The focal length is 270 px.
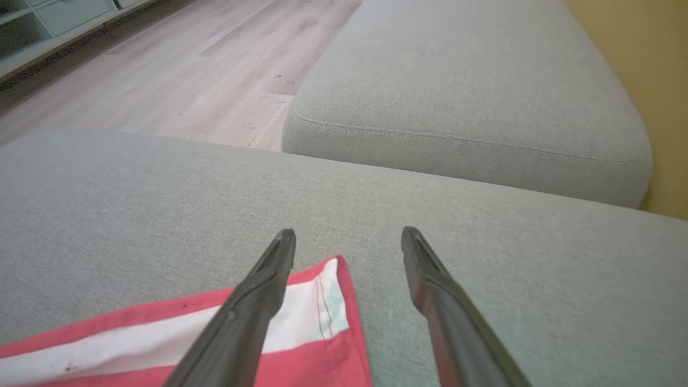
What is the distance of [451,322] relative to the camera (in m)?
0.069

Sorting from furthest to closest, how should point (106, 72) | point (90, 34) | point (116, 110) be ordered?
point (90, 34)
point (106, 72)
point (116, 110)

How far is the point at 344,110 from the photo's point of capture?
1.317 feet

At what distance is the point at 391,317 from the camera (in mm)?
176

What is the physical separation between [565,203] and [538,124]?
0.151 m

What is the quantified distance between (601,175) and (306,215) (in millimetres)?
387

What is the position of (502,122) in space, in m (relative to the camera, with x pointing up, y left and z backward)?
(0.125, -0.212, -0.352)

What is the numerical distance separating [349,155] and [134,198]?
0.897 ft

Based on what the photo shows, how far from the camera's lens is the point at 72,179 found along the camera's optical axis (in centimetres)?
29.8

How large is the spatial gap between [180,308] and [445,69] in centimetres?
46.3

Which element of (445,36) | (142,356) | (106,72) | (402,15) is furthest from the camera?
(106,72)

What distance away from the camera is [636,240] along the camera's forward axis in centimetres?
21.4

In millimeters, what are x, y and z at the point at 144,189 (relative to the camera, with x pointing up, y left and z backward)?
(27, 211, -275)

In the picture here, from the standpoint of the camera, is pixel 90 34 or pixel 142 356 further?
pixel 90 34

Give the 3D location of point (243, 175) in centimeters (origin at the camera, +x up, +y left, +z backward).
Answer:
(4.3, 11.0, -28.6)

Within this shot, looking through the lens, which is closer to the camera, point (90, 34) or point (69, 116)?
point (69, 116)

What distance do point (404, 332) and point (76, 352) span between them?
20.5cm

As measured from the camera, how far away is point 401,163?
15.40 inches

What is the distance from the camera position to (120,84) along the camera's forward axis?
4.278ft

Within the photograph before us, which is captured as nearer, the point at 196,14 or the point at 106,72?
the point at 106,72

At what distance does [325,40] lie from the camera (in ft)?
4.628

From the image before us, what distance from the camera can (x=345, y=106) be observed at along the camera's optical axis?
403 mm

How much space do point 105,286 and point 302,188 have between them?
0.590 feet
